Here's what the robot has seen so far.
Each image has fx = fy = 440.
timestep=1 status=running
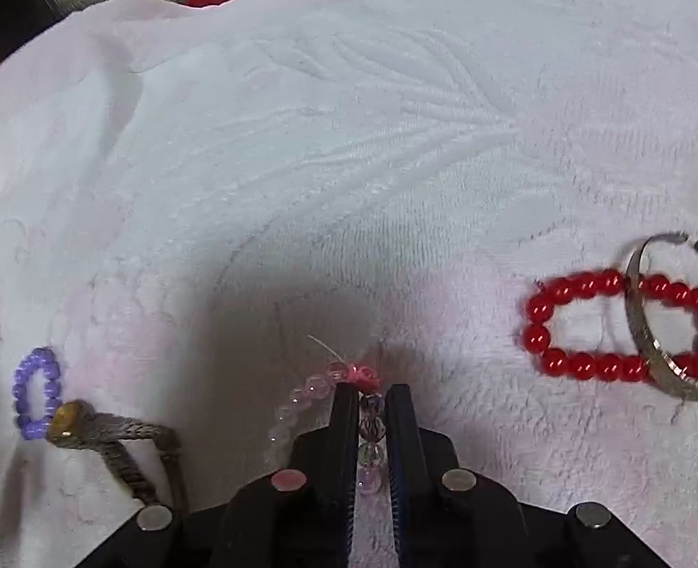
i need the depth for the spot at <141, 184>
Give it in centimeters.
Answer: 22.0 cm
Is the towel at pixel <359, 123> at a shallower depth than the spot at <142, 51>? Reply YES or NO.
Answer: YES
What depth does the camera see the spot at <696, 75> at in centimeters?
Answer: 15.8 cm
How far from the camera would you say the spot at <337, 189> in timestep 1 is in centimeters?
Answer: 17.0 cm
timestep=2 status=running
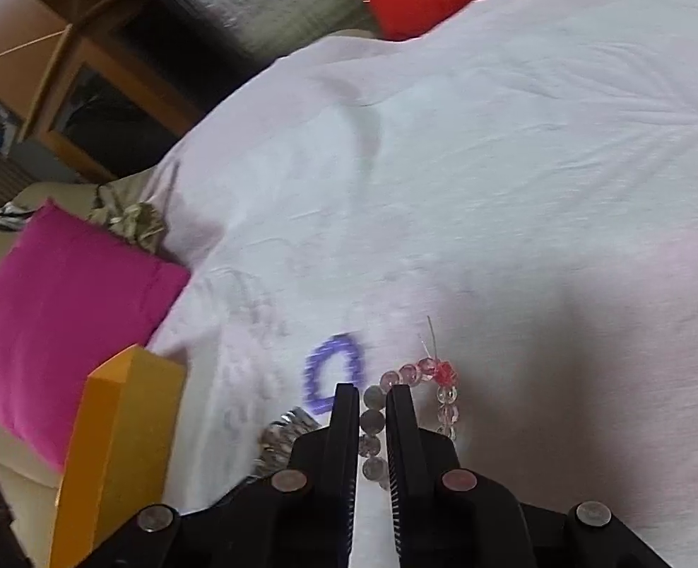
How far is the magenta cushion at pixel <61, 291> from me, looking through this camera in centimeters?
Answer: 52.2 cm
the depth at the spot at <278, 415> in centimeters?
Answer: 26.9 cm
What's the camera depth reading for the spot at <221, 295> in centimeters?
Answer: 42.4 cm
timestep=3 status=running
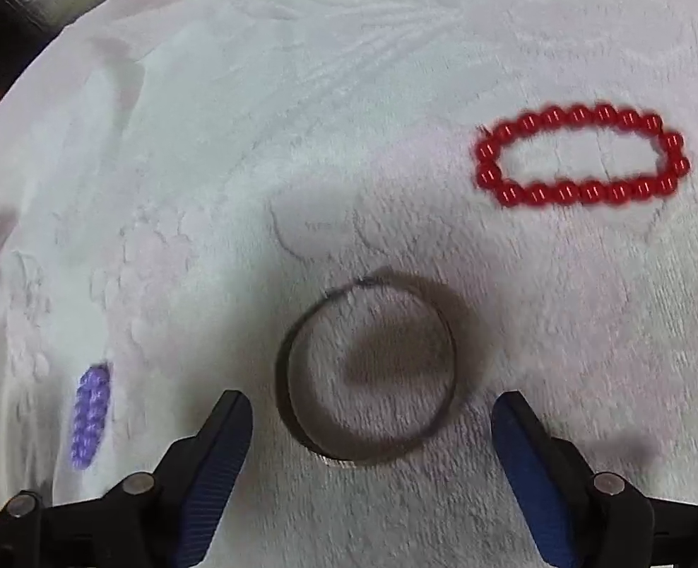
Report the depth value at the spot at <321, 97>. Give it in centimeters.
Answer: 18.0 cm
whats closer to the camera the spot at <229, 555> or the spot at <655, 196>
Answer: the spot at <655, 196>
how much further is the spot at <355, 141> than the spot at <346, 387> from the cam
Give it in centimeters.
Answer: 2.9 cm
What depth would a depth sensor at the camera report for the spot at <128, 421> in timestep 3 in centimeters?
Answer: 17.1 cm
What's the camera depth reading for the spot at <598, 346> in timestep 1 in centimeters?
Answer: 11.4 cm
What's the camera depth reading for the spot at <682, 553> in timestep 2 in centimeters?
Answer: 9.1 cm
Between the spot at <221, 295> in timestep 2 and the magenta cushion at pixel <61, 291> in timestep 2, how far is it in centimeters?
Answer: 30.1 cm
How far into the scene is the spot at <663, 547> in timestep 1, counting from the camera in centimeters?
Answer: 8.0 cm
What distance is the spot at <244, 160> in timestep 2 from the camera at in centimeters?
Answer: 52.6 cm
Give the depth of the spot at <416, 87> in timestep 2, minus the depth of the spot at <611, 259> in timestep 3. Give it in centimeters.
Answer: 26.4 cm
